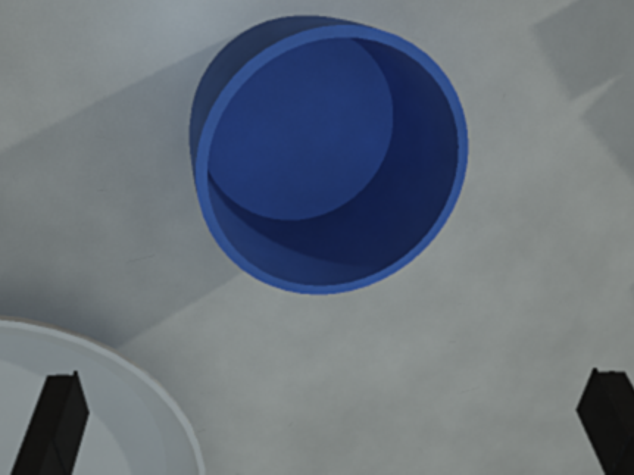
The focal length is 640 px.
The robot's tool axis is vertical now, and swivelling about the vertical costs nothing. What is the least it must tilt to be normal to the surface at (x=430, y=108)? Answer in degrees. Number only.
89

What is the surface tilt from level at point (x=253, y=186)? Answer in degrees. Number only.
0

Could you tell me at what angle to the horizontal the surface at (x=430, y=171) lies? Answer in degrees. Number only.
89

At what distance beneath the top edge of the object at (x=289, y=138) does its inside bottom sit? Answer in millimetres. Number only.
65

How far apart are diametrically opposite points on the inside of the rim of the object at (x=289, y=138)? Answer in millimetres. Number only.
100

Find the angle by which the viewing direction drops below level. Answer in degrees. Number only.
61

